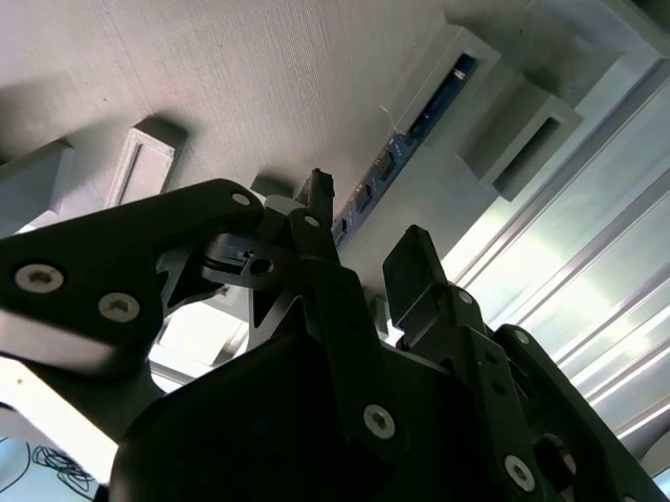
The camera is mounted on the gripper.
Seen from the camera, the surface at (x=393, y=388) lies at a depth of 7.4 centimeters.
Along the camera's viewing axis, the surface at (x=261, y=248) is 10.6 centimeters out.
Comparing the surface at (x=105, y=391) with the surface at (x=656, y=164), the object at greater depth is the surface at (x=656, y=164).
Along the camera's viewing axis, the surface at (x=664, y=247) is 18.9 centimeters out.
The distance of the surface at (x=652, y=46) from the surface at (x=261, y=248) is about 11.5 centimeters.
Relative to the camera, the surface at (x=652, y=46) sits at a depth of 10.7 centimeters.
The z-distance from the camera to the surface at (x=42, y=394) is 6.3 centimeters.
